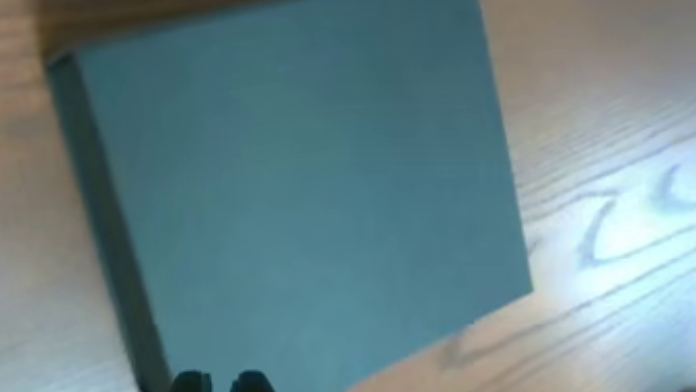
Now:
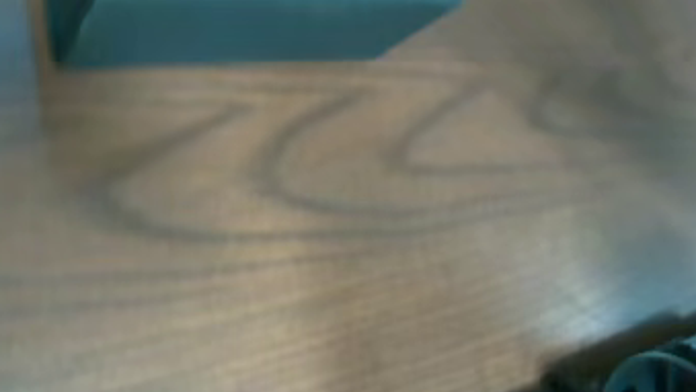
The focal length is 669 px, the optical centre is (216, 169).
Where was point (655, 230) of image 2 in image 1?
[682, 325]
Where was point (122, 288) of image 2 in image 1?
out of view
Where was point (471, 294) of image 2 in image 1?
out of view
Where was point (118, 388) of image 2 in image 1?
out of view
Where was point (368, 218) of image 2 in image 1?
out of view
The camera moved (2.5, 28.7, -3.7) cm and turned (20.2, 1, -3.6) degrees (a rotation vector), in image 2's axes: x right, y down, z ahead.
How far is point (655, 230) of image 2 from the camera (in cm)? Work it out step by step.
Match in image 1: (682, 325)
Lens distortion: small
Corrected for the turn = (682, 325) rotated by (-20.2, -1, 3.6) degrees = (723, 641)
Disparity in y = 641 - 230 = 411 px
Pixels from centre = 641 - 169 = 472 px
Depth = (focal length * move down - pixels from centre * move ahead) / disparity = (669 * 28.7 - 472 * (-3.7)) / 411 = (19200.3 - (-1746.4)) / 411 = 20946.7 / 411 = 51.0 cm
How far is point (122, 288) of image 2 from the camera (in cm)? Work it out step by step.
Match in image 1: out of view, so can't triangulate
Depth by eye ~ 32.0 cm
